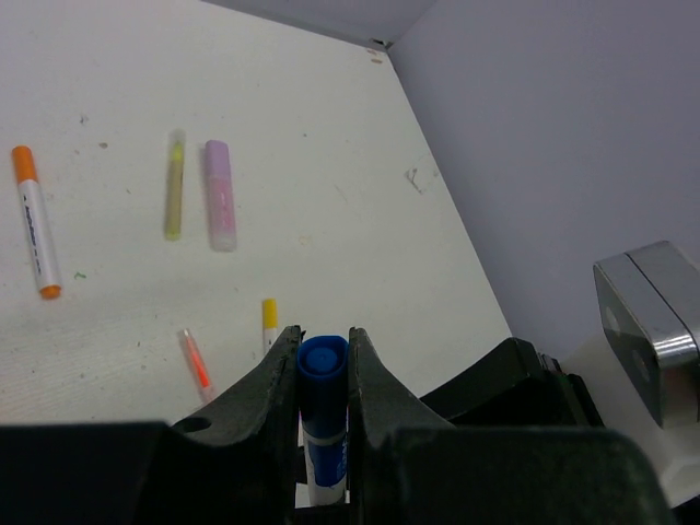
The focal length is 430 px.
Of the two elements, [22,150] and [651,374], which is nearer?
[651,374]

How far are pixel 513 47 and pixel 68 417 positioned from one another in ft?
2.50

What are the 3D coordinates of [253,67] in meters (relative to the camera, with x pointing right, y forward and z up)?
(-0.132, 0.539, 0.253)

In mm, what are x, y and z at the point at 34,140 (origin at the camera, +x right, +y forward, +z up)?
(-262, 343, 102)

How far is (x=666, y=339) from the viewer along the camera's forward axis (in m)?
0.11

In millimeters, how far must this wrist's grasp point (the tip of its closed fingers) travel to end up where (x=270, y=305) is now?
292

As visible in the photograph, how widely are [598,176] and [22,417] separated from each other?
727 mm

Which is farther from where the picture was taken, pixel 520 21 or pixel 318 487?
pixel 520 21

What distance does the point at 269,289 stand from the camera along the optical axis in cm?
43.7

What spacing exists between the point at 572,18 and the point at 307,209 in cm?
49.9

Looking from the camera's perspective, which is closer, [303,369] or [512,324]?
[303,369]

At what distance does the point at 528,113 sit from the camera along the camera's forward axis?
2.266 ft

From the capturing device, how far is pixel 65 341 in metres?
0.31

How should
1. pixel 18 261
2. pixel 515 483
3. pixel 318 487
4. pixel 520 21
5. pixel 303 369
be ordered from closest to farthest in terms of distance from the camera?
pixel 515 483 < pixel 303 369 < pixel 318 487 < pixel 18 261 < pixel 520 21

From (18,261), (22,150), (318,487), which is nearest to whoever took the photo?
(318,487)

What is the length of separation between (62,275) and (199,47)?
31.5 cm

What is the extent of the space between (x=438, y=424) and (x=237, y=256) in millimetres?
379

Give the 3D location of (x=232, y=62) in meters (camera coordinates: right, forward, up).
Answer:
(-0.152, 0.518, 0.248)

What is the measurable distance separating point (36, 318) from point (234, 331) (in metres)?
0.15

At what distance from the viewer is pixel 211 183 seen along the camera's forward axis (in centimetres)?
42.6

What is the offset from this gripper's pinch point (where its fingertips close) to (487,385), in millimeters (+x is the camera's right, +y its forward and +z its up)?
(58, 14, -21)

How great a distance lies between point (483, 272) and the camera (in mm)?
726

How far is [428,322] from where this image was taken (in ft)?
1.92

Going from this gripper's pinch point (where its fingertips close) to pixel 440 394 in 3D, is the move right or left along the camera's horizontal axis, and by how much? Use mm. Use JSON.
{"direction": "right", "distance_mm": 43}

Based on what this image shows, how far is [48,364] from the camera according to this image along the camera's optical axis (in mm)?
297

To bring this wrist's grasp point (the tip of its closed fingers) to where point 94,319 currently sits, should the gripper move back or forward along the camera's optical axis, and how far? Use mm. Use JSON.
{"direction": "forward", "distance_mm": 176}

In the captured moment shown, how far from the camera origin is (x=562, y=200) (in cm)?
67.8
